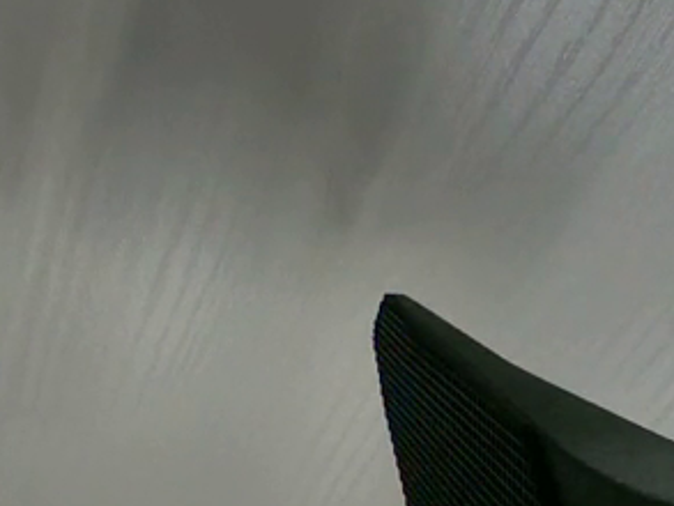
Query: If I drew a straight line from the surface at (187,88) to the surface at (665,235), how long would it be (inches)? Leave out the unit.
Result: 3.4
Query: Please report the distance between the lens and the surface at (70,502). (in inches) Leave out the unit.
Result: 8.8
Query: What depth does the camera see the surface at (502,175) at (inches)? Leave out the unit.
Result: 6.2
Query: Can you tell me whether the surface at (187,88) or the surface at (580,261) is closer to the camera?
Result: surface at (187,88)
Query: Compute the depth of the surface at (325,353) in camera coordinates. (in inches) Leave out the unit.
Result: 7.3
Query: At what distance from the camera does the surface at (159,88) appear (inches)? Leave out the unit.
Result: 5.7
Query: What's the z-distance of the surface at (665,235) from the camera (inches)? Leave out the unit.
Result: 6.6
